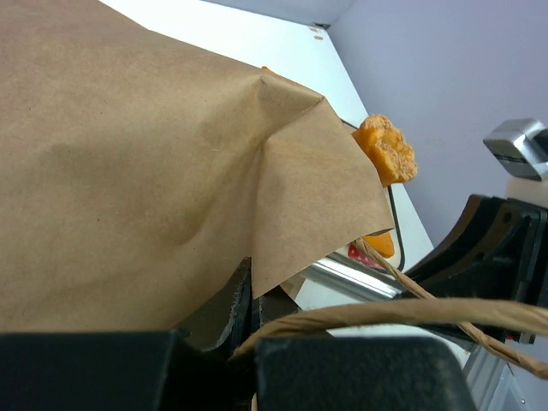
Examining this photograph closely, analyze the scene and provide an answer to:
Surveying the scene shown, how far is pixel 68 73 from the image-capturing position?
15.0 centimetres

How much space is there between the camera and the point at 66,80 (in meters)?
0.148

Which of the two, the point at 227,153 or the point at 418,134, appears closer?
the point at 227,153

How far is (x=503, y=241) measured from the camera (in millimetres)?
222

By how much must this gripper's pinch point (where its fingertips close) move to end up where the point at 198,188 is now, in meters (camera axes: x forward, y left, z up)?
(0.013, 0.031, 0.034)

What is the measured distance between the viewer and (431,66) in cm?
63.9

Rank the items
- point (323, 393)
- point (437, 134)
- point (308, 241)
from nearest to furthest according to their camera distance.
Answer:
point (323, 393)
point (308, 241)
point (437, 134)

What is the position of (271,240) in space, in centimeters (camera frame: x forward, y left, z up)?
(12.1, 0.3, -1.2)

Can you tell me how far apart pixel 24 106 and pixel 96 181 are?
0.139ft

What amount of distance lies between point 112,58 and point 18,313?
118 mm

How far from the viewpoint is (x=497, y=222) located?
0.231 meters

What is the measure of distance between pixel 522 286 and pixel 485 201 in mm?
66

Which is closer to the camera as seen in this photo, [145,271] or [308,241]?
[308,241]

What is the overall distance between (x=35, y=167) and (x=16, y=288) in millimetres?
50

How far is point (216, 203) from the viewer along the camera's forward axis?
165mm

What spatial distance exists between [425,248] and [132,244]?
598 mm

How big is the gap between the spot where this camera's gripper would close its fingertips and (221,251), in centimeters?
2.2

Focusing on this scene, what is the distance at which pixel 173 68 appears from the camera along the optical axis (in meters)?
0.161

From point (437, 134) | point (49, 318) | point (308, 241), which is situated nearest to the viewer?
point (308, 241)

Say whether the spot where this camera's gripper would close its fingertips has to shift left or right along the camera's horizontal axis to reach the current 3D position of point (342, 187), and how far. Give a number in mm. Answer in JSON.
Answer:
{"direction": "right", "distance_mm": 33}

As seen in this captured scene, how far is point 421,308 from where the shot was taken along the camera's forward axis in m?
0.074

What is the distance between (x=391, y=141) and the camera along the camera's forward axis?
534 millimetres

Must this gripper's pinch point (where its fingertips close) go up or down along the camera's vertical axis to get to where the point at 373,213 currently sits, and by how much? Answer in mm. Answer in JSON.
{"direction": "up", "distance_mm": 22}

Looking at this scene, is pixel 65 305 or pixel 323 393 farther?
pixel 65 305

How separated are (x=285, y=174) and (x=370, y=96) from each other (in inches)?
26.26

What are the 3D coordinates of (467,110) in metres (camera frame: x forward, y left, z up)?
(0.616, -0.350, 0.181)

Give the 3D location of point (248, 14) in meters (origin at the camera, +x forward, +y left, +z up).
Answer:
(0.551, 0.051, 0.321)
